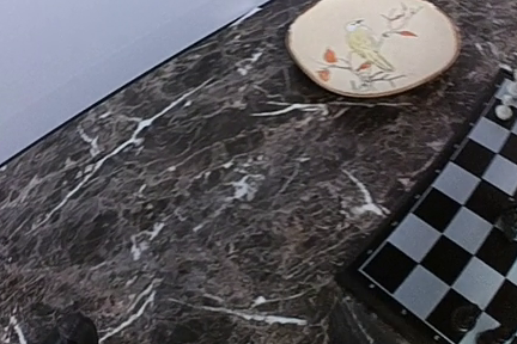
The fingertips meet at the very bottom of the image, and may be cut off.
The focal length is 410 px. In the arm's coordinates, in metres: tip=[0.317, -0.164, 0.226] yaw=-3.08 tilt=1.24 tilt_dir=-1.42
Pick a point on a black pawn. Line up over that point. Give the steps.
Black pawn: pixel (490, 342)
Where the gripper would land: below the picture
Offset right in the picture ≈ 0.138 m
Offset up in the picture ≈ 0.009 m
Picture right, in the arm's axes = (cos(yaw), sin(yaw)) = (cos(-3.08), sin(-3.08)) = (-0.998, -0.062)
Picture up, in the arm's axes = (-sin(yaw), cos(yaw)) = (0.062, -0.998)
Move = offset right × picture right + offset up × picture up = 0.138 × (-0.998, -0.062) + 0.009 × (0.062, -0.998) = (-0.137, -0.018) m
New position = tip + move = (0.317, -0.164) + (-0.137, -0.018) = (0.180, -0.182) m
Length of the move = √((-0.137)² + (-0.018)²) = 0.138 m
Lined up before moving (within 0.02 m)? 0.138 ≥ 0.02, so no
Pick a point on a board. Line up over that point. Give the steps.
Board: pixel (442, 256)
Where the gripper would land: below the picture
Offset right in the picture ≈ 0.123 m
Offset up in the picture ≈ 0.085 m
Picture right, in the arm's axes = (cos(yaw), sin(yaw)) = (cos(-3.08), sin(-3.08)) = (-0.998, -0.062)
Picture up, in the arm's axes = (-sin(yaw), cos(yaw)) = (0.062, -0.998)
Move = offset right × picture right + offset up × picture up = 0.123 × (-0.998, -0.062) + 0.085 × (0.062, -0.998) = (-0.117, -0.092) m
New position = tip + move = (0.317, -0.164) + (-0.117, -0.092) = (0.200, -0.256) m
Length of the move = √((-0.117)² + (-0.092)²) = 0.149 m
Lined up before moving (within 0.02 m)? 0.149 ≥ 0.02, so no
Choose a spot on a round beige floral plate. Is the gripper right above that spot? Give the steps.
Round beige floral plate: pixel (377, 41)
Where the gripper would land: below the picture
Offset right in the picture ≈ 0.151 m
Offset up in the picture ≈ 0.352 m
Picture right, in the arm's axes = (cos(yaw), sin(yaw)) = (cos(-3.08), sin(-3.08)) = (-0.998, -0.062)
Picture up, in the arm's axes = (-sin(yaw), cos(yaw)) = (0.062, -0.998)
Move = offset right × picture right + offset up × picture up = 0.151 × (-0.998, -0.062) + 0.352 × (0.062, -0.998) = (-0.129, -0.361) m
New position = tip + move = (0.317, -0.164) + (-0.129, -0.361) = (0.188, -0.525) m
Length of the move = √((-0.129)² + (-0.361)²) = 0.383 m
Lined up (within 0.02 m)? 0.383 ≥ 0.02, so no
